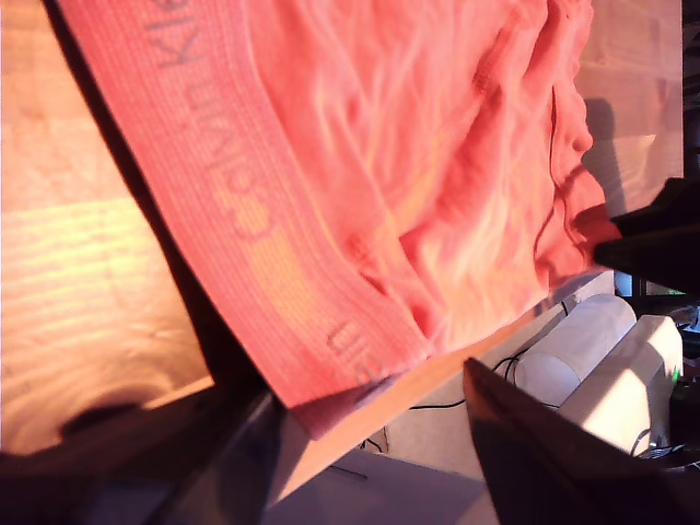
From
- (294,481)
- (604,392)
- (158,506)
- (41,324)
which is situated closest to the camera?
(158,506)

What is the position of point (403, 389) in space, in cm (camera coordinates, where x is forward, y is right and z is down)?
(18.1, 1.5, 4.3)

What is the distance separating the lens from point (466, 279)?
0.624 ft

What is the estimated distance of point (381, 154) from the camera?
0.516 ft

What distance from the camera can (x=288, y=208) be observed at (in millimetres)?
126

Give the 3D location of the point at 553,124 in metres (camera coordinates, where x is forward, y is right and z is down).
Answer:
(0.255, 0.098, -0.076)

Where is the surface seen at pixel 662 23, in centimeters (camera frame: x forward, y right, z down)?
(44.6, 27.0, -22.5)

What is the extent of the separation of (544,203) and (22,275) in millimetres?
222

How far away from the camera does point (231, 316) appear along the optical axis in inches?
4.52

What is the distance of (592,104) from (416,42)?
19.4cm

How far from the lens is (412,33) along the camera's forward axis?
0.164 metres

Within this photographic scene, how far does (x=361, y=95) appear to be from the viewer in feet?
0.487

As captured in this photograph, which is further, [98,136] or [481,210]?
[481,210]

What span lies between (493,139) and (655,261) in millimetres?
123

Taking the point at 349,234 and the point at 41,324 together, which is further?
the point at 349,234

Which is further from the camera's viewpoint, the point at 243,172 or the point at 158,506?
the point at 243,172

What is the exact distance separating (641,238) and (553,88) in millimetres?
88

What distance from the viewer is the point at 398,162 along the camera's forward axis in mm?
164

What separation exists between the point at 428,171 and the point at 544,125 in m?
0.105

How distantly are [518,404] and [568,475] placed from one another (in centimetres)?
2.5

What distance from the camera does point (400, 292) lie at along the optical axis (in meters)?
0.151

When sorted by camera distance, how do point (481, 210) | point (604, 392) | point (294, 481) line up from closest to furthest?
point (294, 481) → point (481, 210) → point (604, 392)

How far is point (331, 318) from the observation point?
13.1cm
